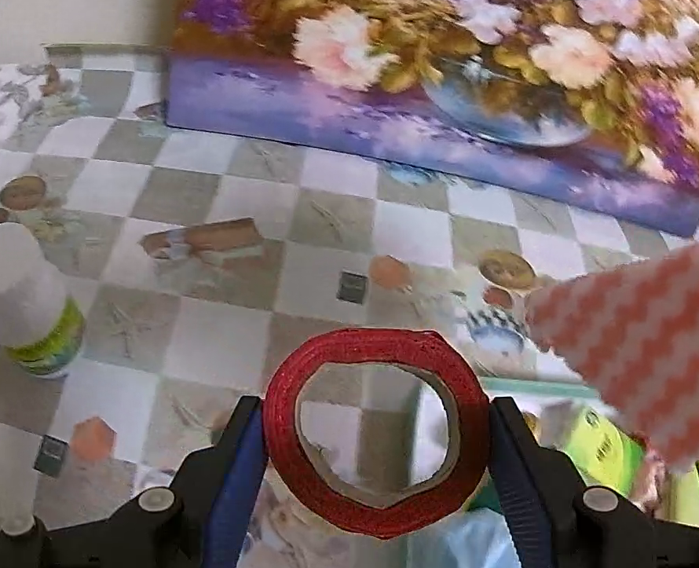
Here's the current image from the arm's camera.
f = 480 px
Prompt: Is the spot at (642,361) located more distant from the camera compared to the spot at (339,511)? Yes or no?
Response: Yes.

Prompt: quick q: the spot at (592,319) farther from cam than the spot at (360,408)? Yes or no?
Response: No.

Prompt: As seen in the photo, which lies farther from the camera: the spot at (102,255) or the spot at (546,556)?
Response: The spot at (102,255).

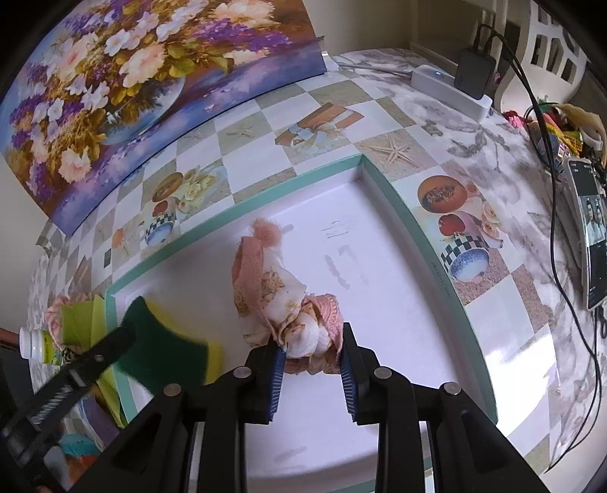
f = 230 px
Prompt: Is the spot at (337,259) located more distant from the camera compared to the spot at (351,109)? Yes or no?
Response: No.

